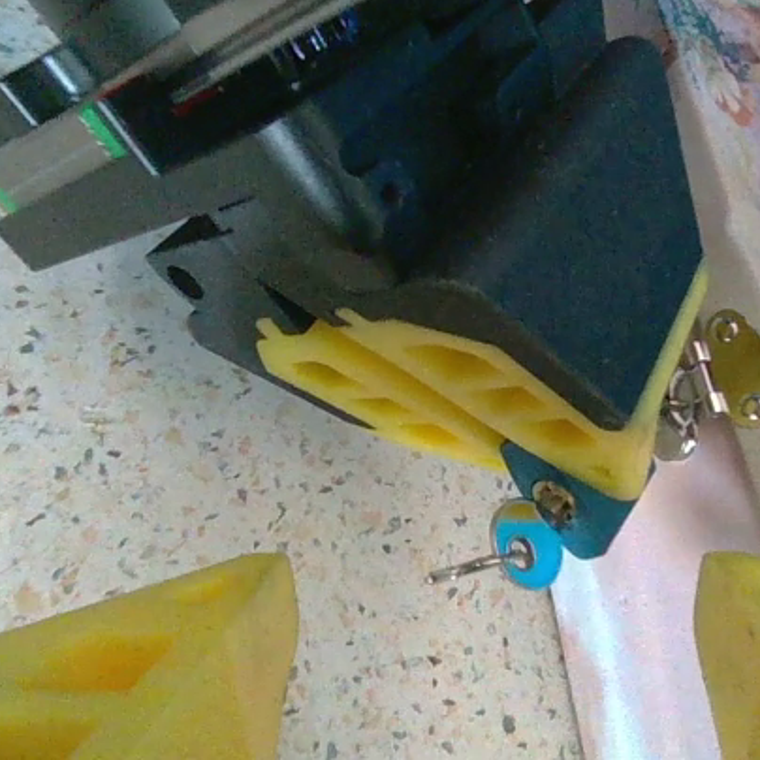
The padlock at (585, 506) sits 3.2 centimetres from the gripper's fingertips.
In the plane at right angles to the fingers, the tool must move to align with the brass hasp at (740, 365) by 4.7 centimetres to the right and 0.3 centimetres up.
Ignoring sideways offset, the brass hasp at (740, 365) is ahead of the fingertips along the gripper's axis by 5.2 centimetres.
